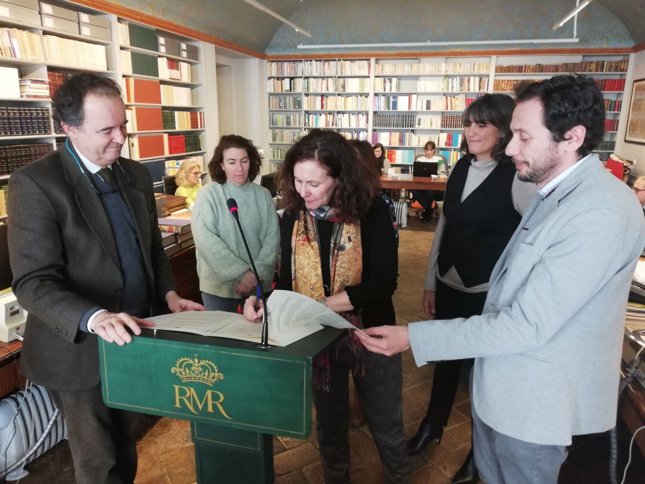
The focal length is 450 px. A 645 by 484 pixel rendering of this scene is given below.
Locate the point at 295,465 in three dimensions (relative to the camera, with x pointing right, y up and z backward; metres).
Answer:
(-0.14, -1.16, -2.32)

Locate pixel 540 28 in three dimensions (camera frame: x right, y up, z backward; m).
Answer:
(4.09, 3.99, -8.37)

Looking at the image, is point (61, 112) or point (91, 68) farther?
point (91, 68)

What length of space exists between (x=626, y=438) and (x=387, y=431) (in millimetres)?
1577

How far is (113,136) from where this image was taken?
4.75ft

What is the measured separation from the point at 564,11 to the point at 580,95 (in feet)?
29.4

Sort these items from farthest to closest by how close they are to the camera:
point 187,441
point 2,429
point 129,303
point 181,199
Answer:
point 181,199 > point 187,441 > point 2,429 > point 129,303

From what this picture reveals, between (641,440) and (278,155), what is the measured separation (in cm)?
892

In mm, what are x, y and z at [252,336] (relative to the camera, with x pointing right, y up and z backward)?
(-172, -231, -1095)

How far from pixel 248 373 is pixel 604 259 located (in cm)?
88

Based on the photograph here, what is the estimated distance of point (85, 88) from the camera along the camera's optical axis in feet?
4.55

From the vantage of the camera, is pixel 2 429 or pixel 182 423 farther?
pixel 182 423

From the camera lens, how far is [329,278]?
1736mm

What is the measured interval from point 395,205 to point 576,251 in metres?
7.12

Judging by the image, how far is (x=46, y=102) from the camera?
4621 mm

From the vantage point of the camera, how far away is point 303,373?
101 centimetres

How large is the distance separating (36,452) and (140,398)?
1642 mm

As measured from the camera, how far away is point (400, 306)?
4.49 m

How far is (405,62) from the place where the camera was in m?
9.09

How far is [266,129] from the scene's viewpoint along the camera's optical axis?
9.77m

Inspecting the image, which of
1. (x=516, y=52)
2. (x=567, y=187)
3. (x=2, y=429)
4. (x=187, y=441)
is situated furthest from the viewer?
(x=516, y=52)

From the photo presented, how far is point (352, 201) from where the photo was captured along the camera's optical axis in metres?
1.62

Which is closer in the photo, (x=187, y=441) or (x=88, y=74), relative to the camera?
(x=88, y=74)
